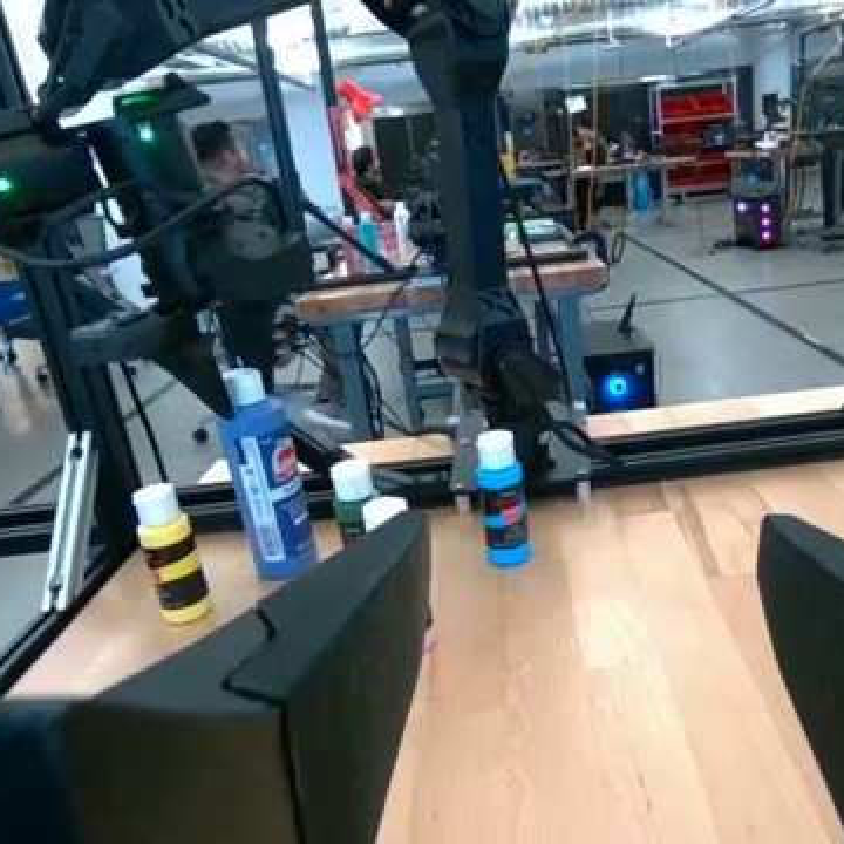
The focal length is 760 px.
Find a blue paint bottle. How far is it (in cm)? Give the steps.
Pixel: (256, 432)
Edges: (234, 480), (295, 465)
Apparent span = sqrt((295 - 234)^2 + (480 - 465)^2) = 63 px
True span: about 4.5 cm
Distance = focal length * true span / apparent span = 760 * 4.5 / 63 = 54.3 cm
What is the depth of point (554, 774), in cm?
38.0
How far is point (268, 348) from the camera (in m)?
0.565
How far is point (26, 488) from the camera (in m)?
3.096
